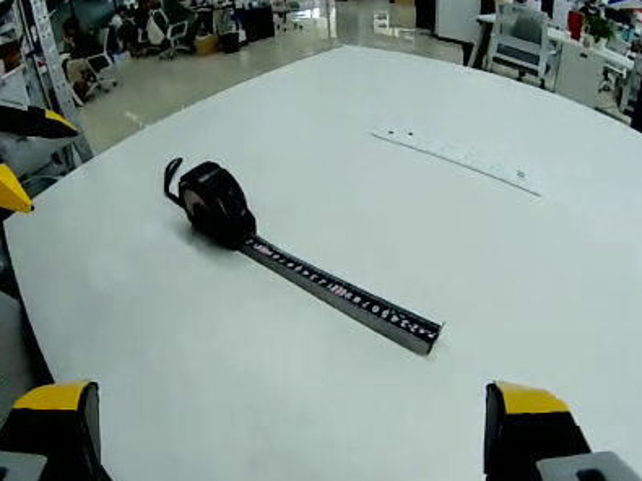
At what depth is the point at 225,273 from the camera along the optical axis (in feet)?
1.16

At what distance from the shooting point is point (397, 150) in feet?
1.72

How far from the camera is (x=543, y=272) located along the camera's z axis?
33.4cm

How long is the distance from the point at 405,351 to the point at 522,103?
73.2cm

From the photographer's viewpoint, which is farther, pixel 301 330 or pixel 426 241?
pixel 426 241

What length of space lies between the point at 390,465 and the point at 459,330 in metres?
0.14

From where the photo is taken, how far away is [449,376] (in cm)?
26.3

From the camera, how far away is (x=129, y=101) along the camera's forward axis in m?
3.21

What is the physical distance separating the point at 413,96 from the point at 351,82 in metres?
0.17

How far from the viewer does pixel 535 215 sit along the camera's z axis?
0.40 metres

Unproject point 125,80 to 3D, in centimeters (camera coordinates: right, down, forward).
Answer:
(-271.3, -227.1, 393.4)

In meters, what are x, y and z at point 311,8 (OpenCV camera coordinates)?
(-0.070, -4.093, 5.140)

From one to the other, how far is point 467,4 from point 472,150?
198.68 inches

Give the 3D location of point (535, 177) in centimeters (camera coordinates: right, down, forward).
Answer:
(34.3, -9.4, 46.6)

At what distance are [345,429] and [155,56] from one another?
6126 millimetres

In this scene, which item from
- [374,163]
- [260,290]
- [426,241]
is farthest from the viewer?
[374,163]

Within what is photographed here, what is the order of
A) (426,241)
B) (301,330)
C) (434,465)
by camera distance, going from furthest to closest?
1. (426,241)
2. (301,330)
3. (434,465)

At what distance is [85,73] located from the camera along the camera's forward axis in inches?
130.88

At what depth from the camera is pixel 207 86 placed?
3.15 m

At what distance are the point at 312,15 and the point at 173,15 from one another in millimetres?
2378

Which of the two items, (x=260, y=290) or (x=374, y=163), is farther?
(x=374, y=163)

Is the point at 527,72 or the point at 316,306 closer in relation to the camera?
the point at 316,306

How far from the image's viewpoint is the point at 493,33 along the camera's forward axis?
2091mm
